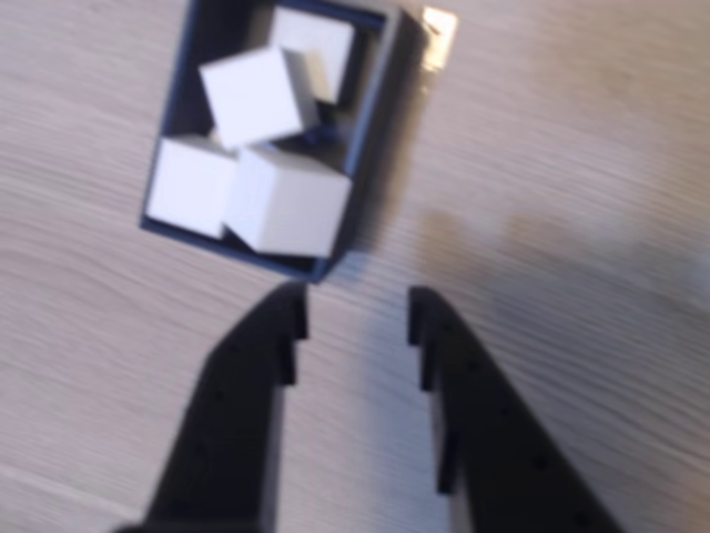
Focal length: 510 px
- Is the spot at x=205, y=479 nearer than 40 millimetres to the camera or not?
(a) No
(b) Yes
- a
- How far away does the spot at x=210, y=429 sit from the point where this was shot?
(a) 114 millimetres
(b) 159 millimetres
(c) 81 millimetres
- c
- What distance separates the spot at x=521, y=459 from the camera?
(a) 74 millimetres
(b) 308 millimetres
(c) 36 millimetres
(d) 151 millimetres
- a
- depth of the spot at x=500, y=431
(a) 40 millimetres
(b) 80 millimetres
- b
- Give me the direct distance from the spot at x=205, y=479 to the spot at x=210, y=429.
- 12 millimetres.
